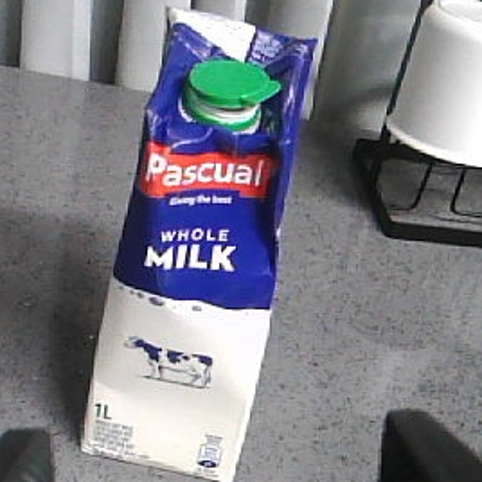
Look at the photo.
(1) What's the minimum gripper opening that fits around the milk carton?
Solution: approximately 6.3 cm
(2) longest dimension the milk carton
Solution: approximately 20.5 cm
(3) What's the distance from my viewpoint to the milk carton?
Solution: approximately 35.2 cm
